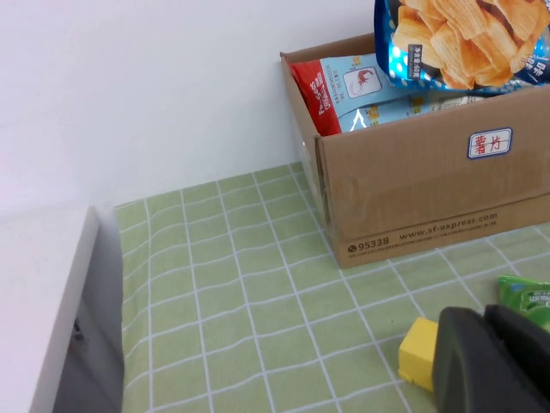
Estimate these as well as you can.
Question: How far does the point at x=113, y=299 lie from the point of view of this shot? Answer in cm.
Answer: 80.2 cm

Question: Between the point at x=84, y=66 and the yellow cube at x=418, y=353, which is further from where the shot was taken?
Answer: the point at x=84, y=66

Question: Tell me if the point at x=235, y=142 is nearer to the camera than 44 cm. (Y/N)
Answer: N

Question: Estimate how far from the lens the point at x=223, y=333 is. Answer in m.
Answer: 0.494 m

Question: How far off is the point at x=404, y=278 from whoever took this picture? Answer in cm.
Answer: 50.8 cm

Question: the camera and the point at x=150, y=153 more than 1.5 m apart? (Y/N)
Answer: N

